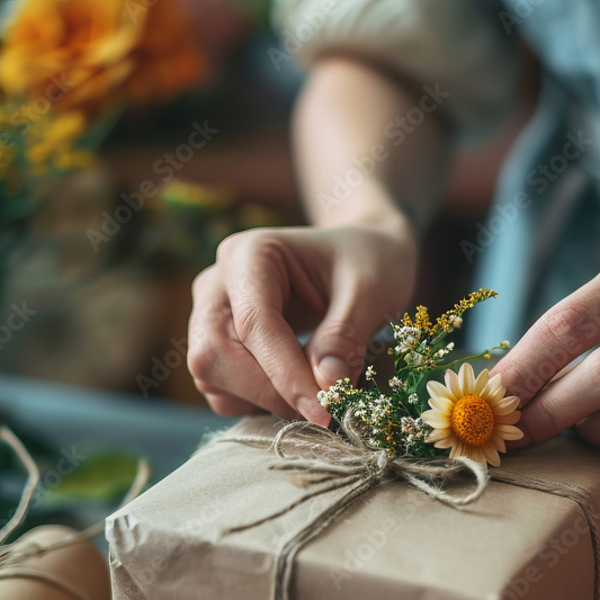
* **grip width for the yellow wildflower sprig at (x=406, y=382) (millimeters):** 42
